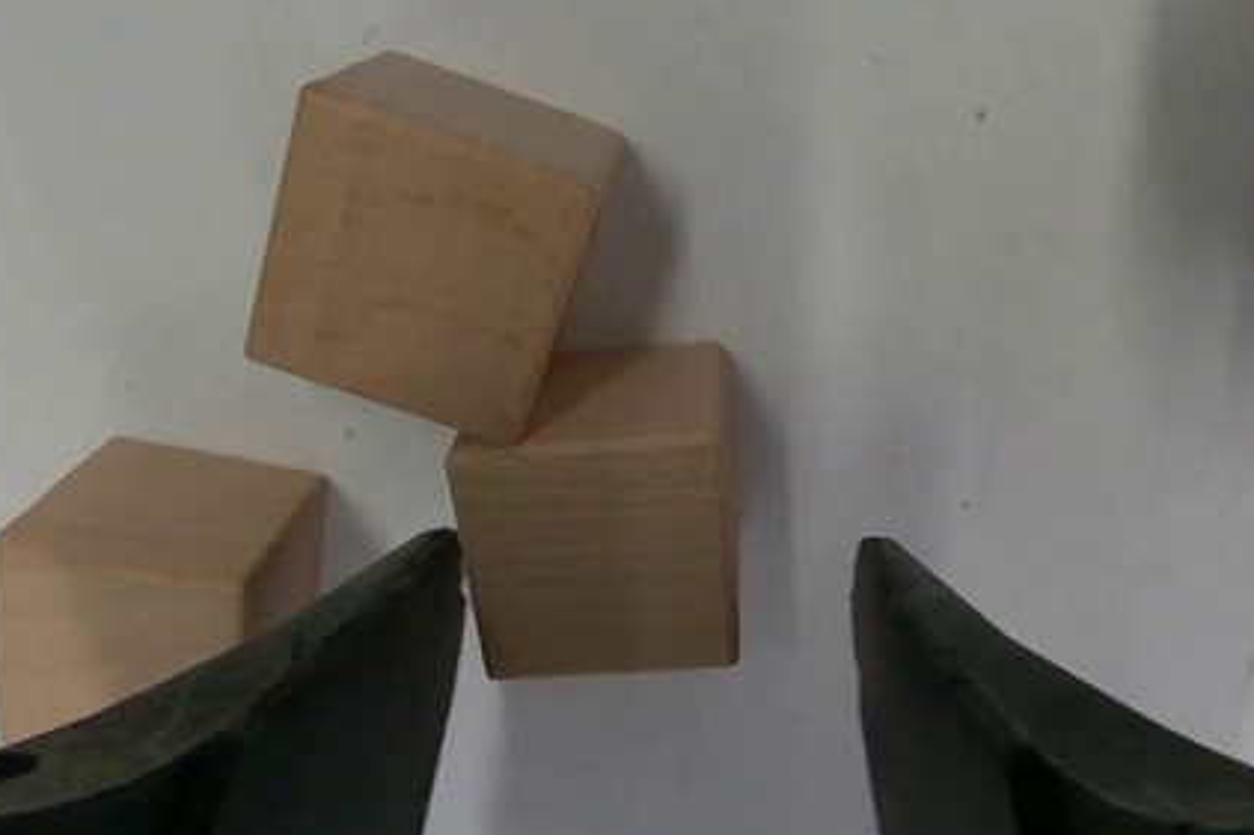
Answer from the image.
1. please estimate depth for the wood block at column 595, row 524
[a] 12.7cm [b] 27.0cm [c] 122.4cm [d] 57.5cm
a
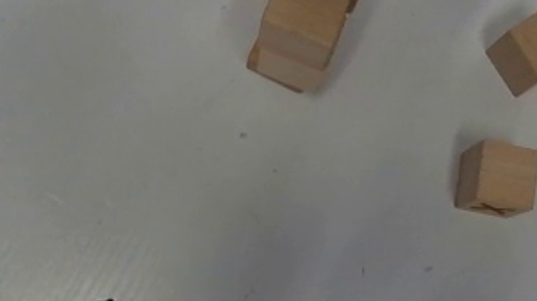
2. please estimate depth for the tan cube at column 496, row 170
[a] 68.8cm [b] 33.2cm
b
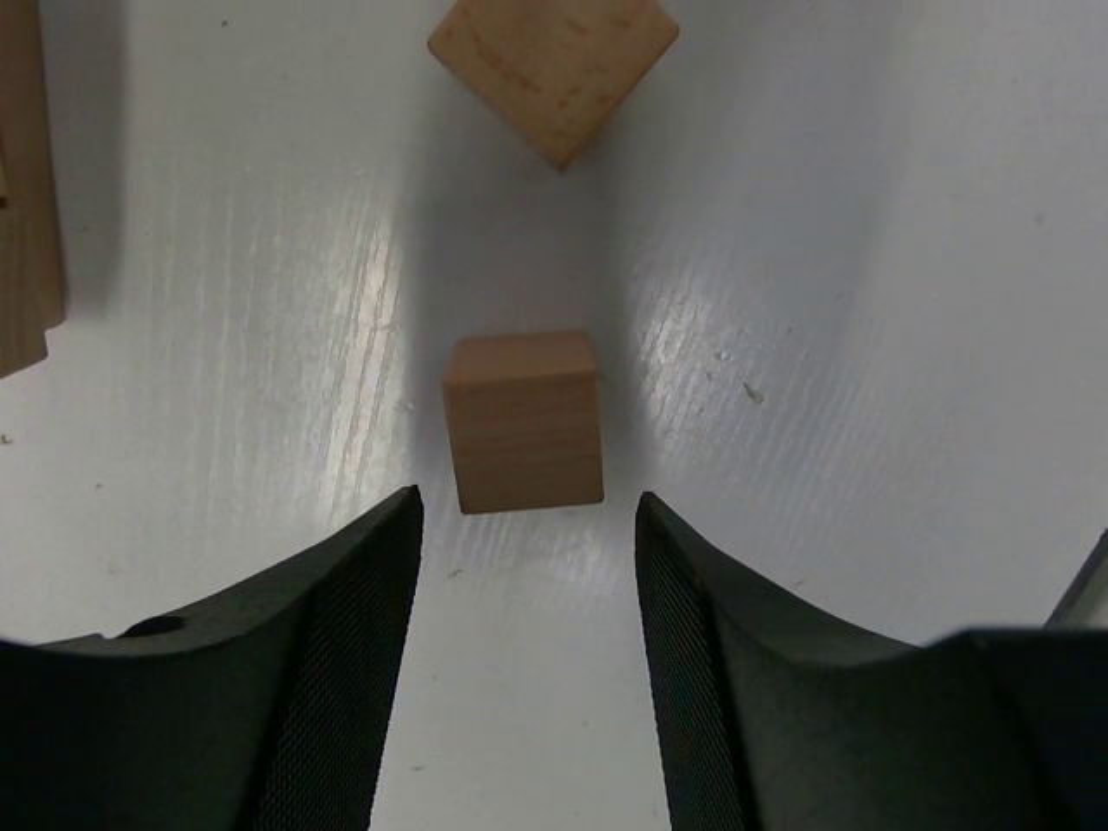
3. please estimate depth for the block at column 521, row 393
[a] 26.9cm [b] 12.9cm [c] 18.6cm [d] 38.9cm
b
